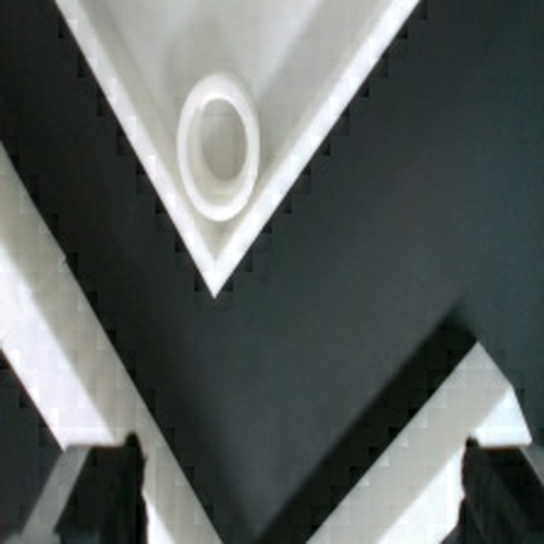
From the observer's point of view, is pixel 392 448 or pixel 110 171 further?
pixel 392 448

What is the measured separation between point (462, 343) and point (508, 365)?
1.09 inches

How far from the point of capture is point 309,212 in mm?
189

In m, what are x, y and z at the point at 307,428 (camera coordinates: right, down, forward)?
(0.017, 0.049, 0.208)

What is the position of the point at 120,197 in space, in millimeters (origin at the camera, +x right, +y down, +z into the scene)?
(-74, -19, 184)

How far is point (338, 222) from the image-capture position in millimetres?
191

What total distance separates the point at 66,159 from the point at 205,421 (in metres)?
0.099

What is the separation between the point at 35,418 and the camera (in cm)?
20.1

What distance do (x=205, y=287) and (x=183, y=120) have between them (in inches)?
1.89

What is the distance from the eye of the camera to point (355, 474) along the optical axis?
215mm

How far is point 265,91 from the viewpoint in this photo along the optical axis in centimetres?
17.9

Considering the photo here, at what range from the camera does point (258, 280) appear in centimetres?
19.4

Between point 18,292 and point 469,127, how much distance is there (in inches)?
8.21

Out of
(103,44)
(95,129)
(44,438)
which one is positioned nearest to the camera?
(103,44)

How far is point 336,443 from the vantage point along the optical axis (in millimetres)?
211

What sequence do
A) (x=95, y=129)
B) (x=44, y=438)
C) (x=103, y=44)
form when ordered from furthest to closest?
1. (x=44, y=438)
2. (x=95, y=129)
3. (x=103, y=44)

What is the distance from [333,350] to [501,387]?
0.080 meters

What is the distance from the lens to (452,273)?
198 millimetres

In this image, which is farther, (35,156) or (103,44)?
(35,156)

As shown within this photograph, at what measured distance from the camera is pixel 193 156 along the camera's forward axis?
0.178 m

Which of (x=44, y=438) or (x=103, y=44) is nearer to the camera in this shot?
(x=103, y=44)

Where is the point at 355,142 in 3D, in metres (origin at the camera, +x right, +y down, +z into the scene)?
(0.038, -0.034, 0.185)

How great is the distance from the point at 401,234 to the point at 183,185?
10.8 cm
